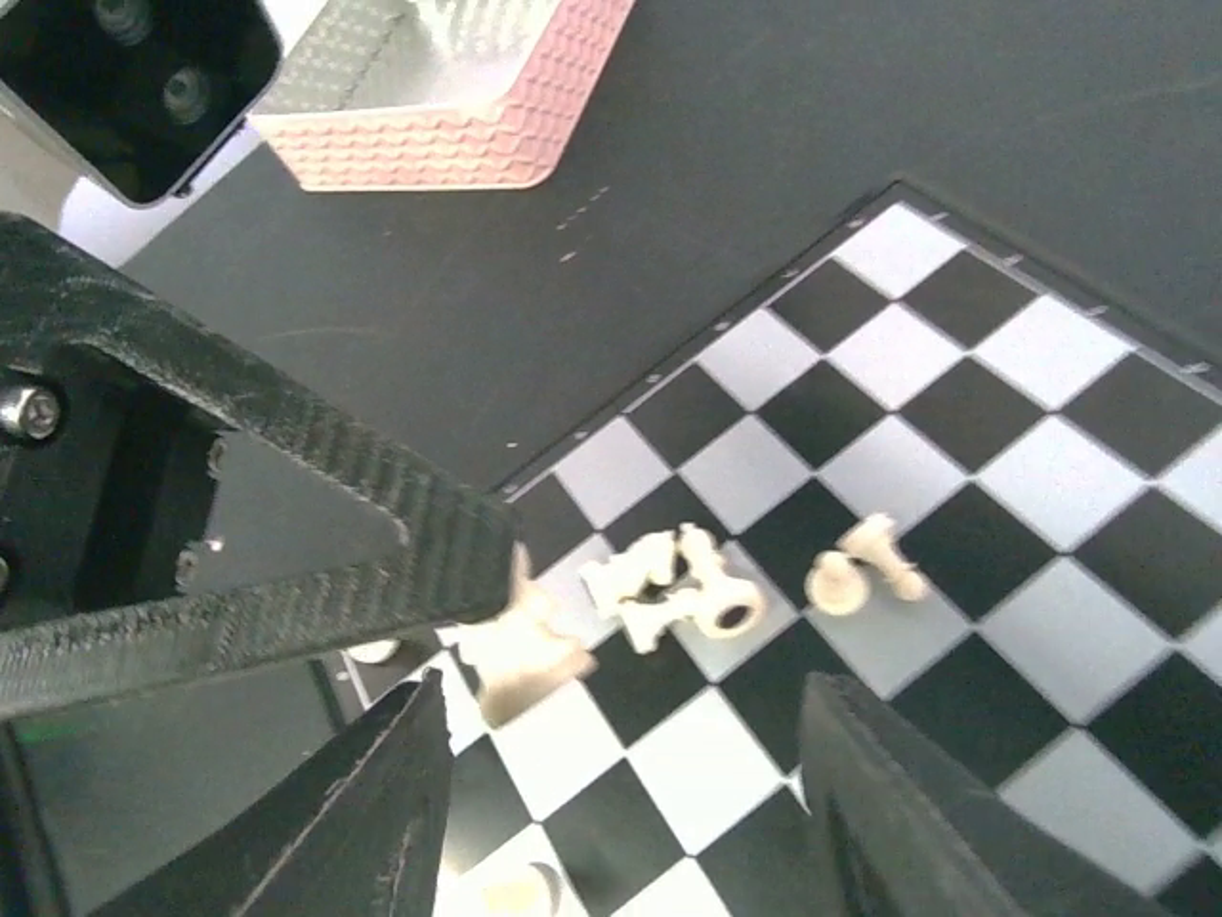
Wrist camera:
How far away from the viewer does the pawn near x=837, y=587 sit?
Maybe 20.6 centimetres.
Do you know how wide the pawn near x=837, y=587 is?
I'd put it at 1.6 centimetres.
